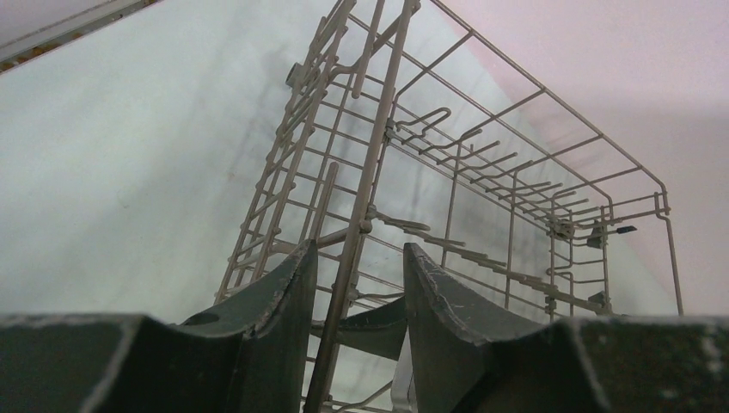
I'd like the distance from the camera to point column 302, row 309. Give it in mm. 96 mm
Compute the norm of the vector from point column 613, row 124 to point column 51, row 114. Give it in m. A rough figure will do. 0.74 m
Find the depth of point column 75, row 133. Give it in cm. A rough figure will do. 30 cm
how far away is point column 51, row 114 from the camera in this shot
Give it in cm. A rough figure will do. 29 cm
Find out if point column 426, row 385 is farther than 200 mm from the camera No
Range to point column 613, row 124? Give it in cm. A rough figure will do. 61 cm
